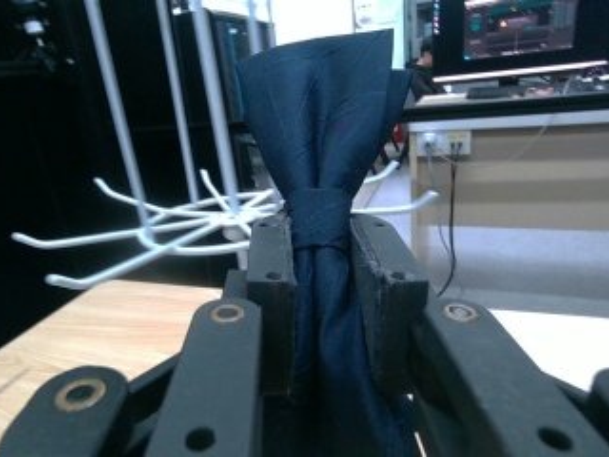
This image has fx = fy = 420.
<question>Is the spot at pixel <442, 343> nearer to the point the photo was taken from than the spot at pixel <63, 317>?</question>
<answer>Yes.</answer>
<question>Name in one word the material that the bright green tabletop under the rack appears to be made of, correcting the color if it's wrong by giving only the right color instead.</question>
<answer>Tan</answer>
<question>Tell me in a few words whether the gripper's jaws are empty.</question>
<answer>No, they're holding fabric.</answer>
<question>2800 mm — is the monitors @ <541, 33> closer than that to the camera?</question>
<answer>Yes.</answer>
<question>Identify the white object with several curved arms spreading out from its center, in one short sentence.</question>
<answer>It is a rack with curved arms.</answer>
